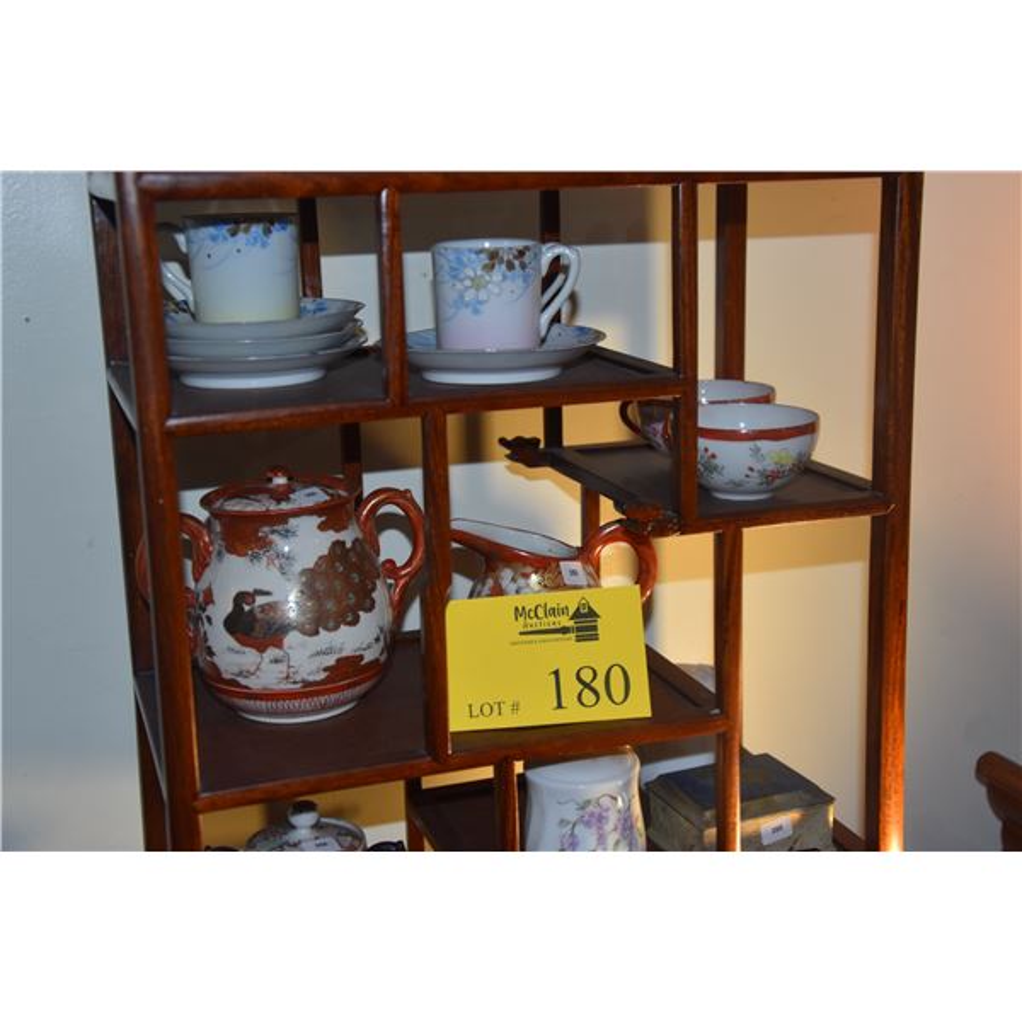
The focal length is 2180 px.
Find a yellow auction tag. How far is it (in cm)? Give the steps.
Pixel: (545, 658)
Opposite edges: (448, 668), (644, 649)
Size in pixels = sqrt((644 - 448)^2 + (668 - 649)^2) = 197 px
True size ≈ 12.3 cm
Depth = focal length * true size / size in pixels = 2180 * 12.3 / 197 = 136.1 cm
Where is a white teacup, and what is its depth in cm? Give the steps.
Pixel: (498, 292)
Opposite edges: (436, 307), (578, 271)
Size in pixels = sqrt((578 - 436)^2 + (307 - 271)^2) = 146 px
True size ≈ 8.9 cm
Depth = focal length * true size / size in pixels = 2180 * 8.9 / 146 = 132.9 cm
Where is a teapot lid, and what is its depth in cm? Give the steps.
Pixel: (276, 494)
Opposite edges: (201, 501), (344, 489)
Size in pixels = sqrt((344 - 201)^2 + (501 - 489)^2) = 144 px
True size ≈ 9.0 cm
Depth = focal length * true size / size in pixels = 2180 * 9.0 / 144 = 136.2 cm
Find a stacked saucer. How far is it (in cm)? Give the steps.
Pixel: (263, 346)
Opposite edges: (167, 358), (365, 333)
Size in pixels = sqrt((365 - 167)^2 + (358 - 333)^2) = 200 px
True size ≈ 11.8 cm
Depth = focal length * true size / size in pixels = 2180 * 11.8 / 200 = 128.6 cm
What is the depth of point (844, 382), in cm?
166.1
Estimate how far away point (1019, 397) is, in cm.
170.4
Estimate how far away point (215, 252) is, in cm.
130.3
